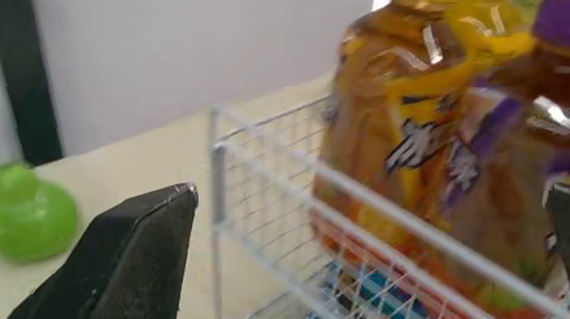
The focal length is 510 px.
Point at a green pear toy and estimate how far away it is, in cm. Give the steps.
Position in the image: (33, 214)
Opposite edges: (31, 170), (31, 259)
Apparent size = 259 - 170 = 89 px
Physical size: about 7.6 cm
Distance = focal length * physical size / apparent size = 510 * 7.6 / 89 = 43.6 cm
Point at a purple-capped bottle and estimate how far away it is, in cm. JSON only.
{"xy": [547, 119], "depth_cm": 18.5}
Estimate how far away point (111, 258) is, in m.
0.07
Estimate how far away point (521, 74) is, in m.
0.20
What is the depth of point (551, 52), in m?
0.19
